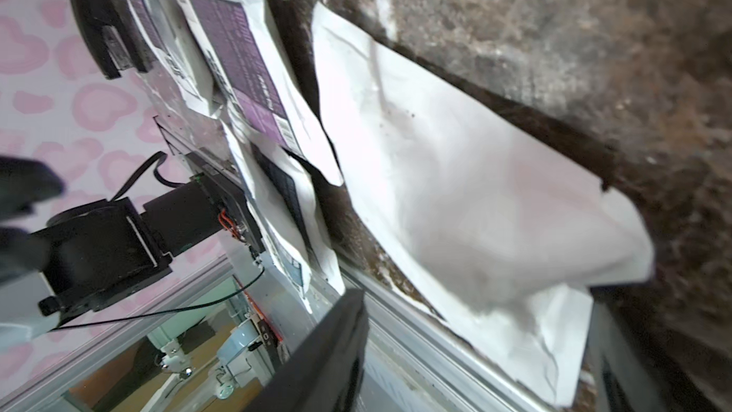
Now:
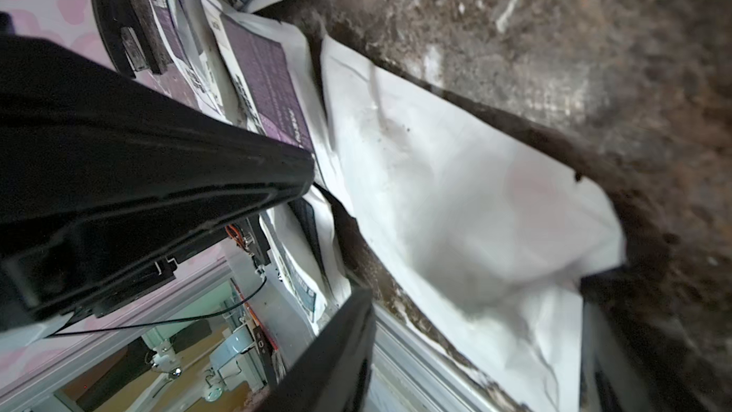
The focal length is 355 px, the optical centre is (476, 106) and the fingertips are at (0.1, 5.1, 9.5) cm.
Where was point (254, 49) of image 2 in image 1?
[218, 15]
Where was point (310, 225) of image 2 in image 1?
[292, 197]
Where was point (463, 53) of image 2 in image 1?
out of view
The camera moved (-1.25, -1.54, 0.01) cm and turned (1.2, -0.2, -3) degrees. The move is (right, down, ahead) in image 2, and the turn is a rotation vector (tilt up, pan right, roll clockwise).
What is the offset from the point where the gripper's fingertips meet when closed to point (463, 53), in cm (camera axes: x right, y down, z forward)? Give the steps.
In image 1: out of view, so can't triangulate
Estimated depth ≈ 9.6 cm
Right of the camera = (x - centre x) × depth / focal length = (463 - 476) × 9.6 / 355 = -0.4 cm
Down from the camera = (y - centre y) × depth / focal length = (53 - 106) × 9.6 / 355 = -1.4 cm
Offset = (right, down, depth) - fingertips = (-0.4, -1.4, 9.6) - (0.1, 5.1, 9.5) = (-0.5, -6.5, 0.1) cm
Between the fingers? no
